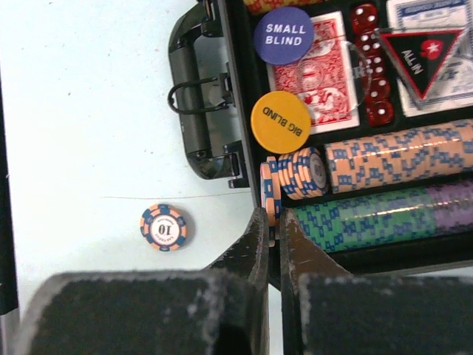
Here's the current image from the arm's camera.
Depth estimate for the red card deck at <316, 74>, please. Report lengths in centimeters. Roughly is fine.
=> 25 centimeters
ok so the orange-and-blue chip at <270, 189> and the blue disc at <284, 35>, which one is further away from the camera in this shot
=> The blue disc
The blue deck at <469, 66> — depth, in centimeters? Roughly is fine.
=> 24 centimeters
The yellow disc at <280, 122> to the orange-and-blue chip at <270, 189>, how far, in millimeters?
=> 115 millimeters
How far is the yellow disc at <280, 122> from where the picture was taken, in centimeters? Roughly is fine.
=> 24 centimeters
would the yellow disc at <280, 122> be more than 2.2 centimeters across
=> Yes
